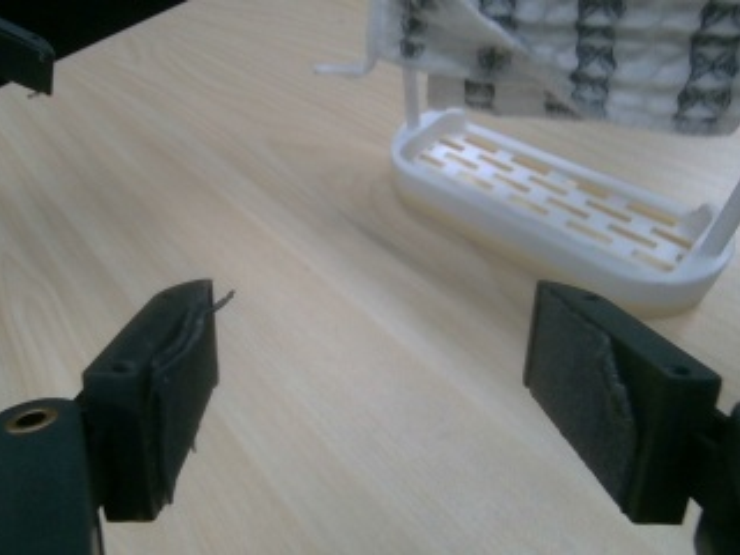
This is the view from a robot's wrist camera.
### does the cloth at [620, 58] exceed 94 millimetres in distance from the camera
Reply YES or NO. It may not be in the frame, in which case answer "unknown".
YES

